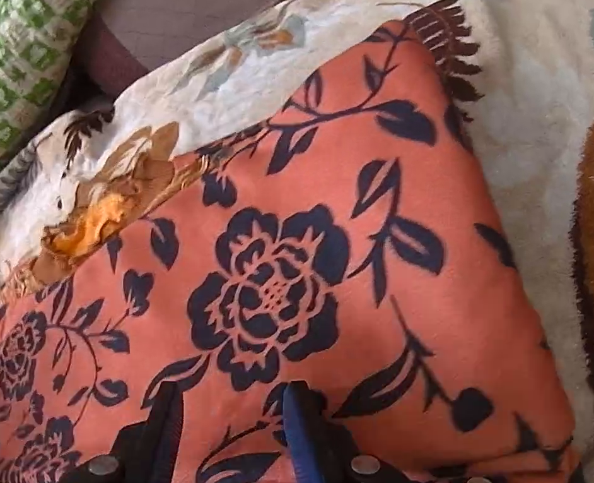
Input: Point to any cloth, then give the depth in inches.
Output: x=271, y=248, 6 inches
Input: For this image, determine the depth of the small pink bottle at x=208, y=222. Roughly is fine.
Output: Can't see any small pink bottle.
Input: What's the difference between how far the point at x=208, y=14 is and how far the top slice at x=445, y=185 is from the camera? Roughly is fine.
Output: No top slice in this image.
